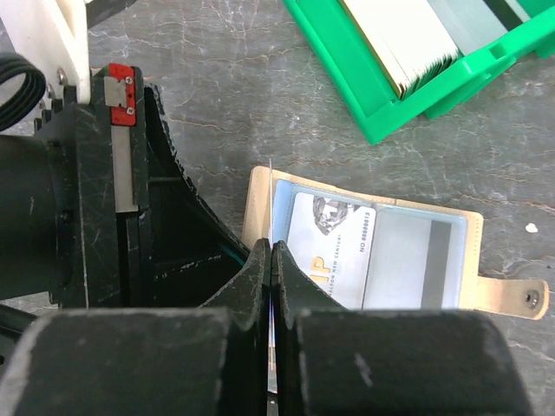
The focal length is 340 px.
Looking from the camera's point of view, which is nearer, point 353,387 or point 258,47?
point 353,387

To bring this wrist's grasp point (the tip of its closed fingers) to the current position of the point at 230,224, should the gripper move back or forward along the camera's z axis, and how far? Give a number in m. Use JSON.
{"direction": "forward", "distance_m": 0.084}

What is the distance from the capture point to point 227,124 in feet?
0.793

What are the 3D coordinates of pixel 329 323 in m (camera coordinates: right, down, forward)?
(0.005, 0.011, 0.034)

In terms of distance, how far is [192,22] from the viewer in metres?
0.252

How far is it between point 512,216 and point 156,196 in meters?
0.226

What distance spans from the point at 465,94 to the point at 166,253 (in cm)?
17.5

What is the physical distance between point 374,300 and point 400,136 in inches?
4.45

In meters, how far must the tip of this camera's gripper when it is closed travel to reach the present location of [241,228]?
0.086

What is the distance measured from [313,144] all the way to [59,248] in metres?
0.171

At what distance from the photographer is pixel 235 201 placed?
23.5 centimetres

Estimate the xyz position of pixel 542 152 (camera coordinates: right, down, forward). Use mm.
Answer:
(183, -39, 230)

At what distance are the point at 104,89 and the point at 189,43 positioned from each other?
16.7 centimetres

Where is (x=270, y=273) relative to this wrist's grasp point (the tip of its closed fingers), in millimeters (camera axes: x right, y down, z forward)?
(0, 3, -42)

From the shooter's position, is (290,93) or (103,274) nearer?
(103,274)

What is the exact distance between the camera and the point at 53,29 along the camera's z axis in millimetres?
104

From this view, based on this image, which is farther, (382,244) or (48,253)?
(382,244)

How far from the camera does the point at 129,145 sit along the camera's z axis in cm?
11.6

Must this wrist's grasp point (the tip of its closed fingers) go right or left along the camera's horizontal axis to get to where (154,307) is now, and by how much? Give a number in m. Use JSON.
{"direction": "left", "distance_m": 0.045}

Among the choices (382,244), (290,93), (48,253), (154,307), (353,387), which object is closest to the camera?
(353,387)

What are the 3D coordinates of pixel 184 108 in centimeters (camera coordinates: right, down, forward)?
(-6.6, -7.3, 24.4)

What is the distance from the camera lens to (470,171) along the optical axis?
23.1 cm

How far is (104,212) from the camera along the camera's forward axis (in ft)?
0.354

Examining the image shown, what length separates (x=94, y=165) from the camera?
0.346 ft

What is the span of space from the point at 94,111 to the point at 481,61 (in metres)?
0.167

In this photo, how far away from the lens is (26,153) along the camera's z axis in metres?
0.106

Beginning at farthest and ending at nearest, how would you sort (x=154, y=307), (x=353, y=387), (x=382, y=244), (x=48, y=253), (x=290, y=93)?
(x=290, y=93) → (x=382, y=244) → (x=154, y=307) → (x=48, y=253) → (x=353, y=387)
